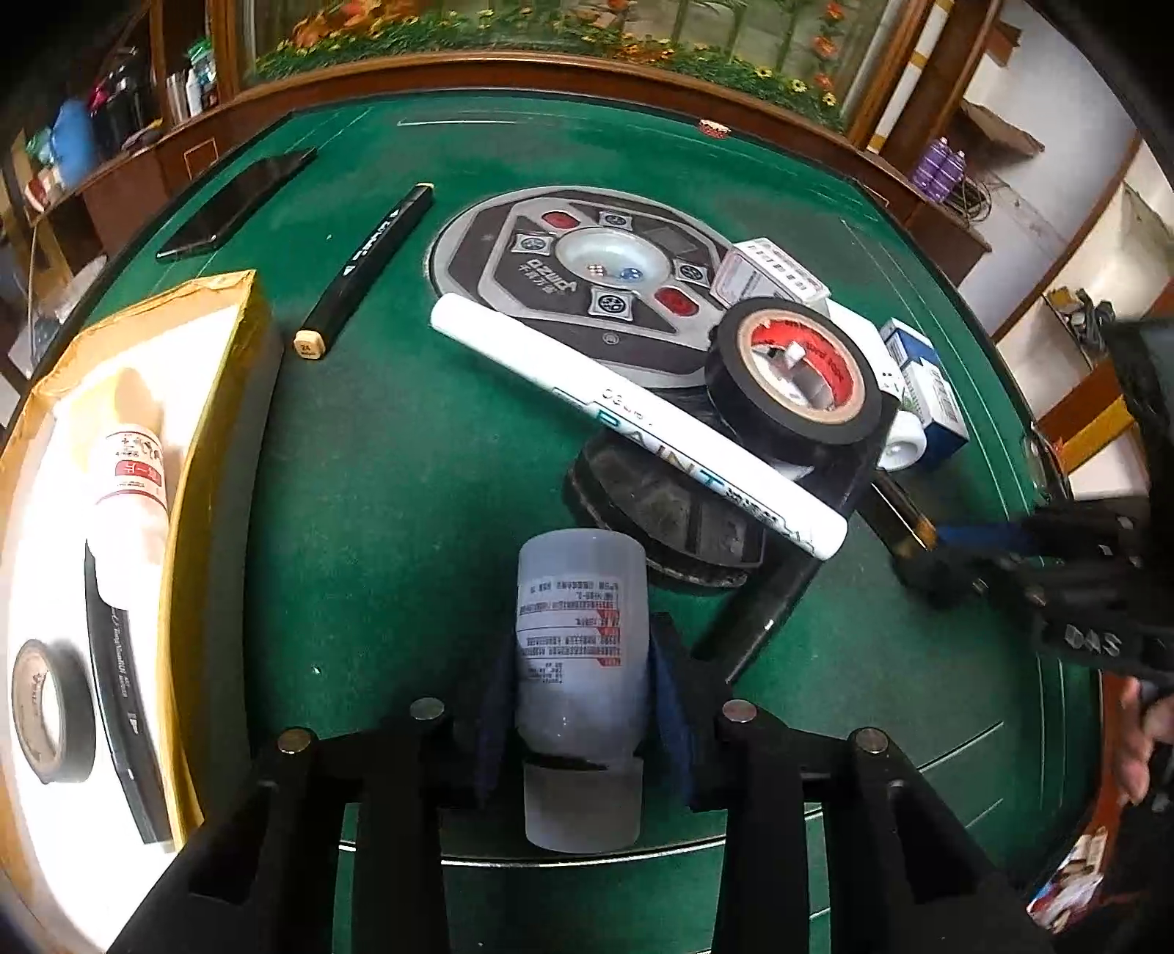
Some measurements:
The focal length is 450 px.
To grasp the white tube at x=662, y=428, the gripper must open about 14 millimetres.
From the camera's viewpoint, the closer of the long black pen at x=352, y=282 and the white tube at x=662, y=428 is the white tube.
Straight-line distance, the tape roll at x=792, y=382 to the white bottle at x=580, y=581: 95 millimetres.
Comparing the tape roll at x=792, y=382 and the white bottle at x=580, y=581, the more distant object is the tape roll.
